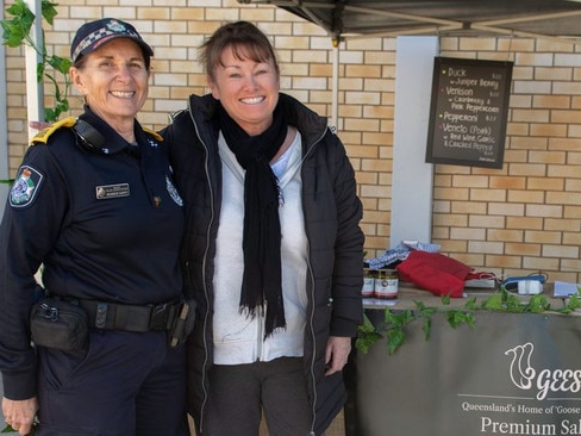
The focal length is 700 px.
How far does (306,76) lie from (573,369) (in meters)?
3.00

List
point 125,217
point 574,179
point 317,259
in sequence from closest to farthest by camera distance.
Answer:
point 125,217 → point 317,259 → point 574,179

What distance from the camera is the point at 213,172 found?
221cm

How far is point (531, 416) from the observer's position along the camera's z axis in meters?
2.88

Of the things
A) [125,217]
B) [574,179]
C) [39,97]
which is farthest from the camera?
[574,179]

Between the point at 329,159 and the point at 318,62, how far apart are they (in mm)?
2918

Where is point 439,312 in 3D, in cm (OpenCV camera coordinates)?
(61, 39, 289)

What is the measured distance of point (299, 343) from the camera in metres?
2.35

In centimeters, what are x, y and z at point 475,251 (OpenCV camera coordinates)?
(135, 25, 514)

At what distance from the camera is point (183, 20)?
520 centimetres

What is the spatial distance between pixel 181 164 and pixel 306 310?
0.63 meters

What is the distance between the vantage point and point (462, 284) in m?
3.27

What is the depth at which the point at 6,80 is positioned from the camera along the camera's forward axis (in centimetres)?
541

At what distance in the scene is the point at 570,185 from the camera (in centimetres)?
496

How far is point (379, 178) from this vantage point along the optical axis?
17.0 ft

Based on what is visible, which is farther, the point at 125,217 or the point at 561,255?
the point at 561,255

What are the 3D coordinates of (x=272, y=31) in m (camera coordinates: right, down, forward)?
(-0.14, -1.37, 5.13)

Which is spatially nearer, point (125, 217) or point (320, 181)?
point (125, 217)

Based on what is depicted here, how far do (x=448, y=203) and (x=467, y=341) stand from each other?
2.36m

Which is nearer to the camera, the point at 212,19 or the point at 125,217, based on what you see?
the point at 125,217

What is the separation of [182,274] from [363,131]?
312 cm

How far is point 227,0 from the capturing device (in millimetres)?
5182

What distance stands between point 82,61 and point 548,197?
3850mm
